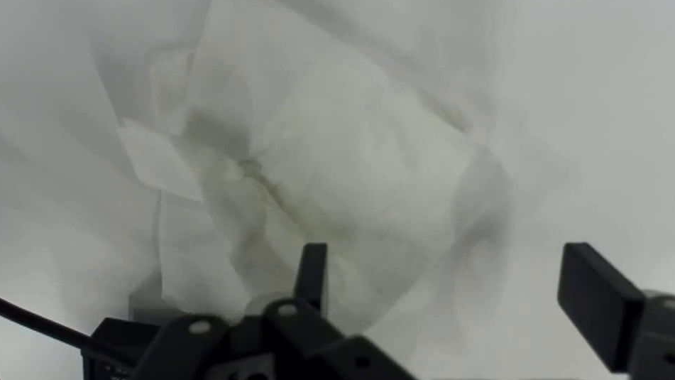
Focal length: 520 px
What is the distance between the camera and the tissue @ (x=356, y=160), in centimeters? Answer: Approximately 20.2 centimeters.
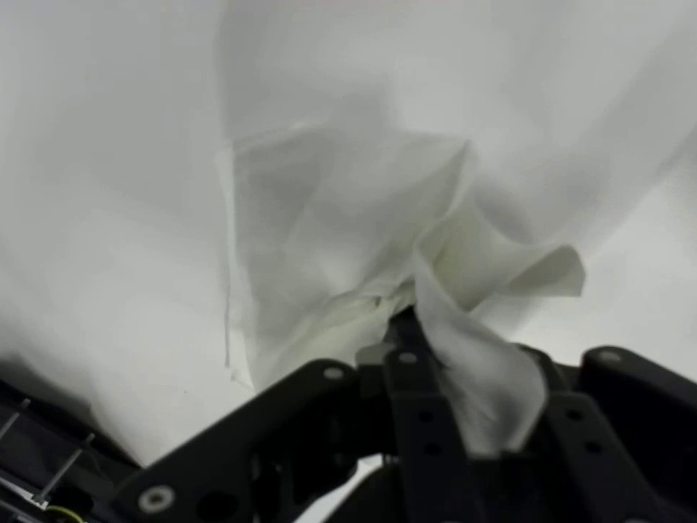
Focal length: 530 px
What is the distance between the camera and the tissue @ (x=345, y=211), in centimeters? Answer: Approximately 16.1 centimeters.
